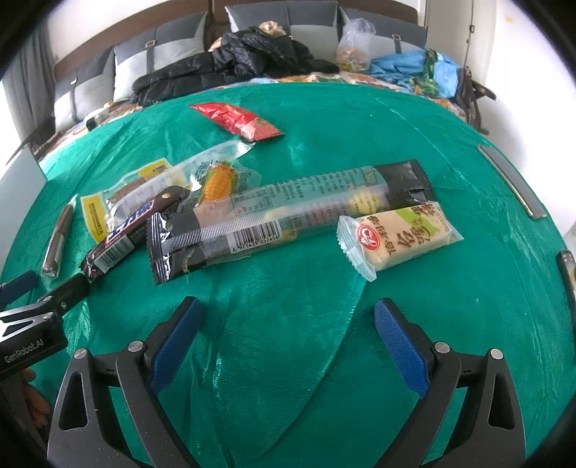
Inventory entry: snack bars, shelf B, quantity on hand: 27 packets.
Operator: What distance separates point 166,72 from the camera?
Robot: 24.8 inches.
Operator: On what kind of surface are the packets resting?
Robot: The packets are resting on a surface covered with a green cloth.
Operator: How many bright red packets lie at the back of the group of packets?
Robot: One
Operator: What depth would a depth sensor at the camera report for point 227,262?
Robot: 5.2 inches.
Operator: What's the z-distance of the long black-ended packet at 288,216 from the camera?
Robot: 5.0 inches.
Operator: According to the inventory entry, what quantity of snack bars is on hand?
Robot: 27 packets
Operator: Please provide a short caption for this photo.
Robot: Robot gripper facing assorted packaged snacks
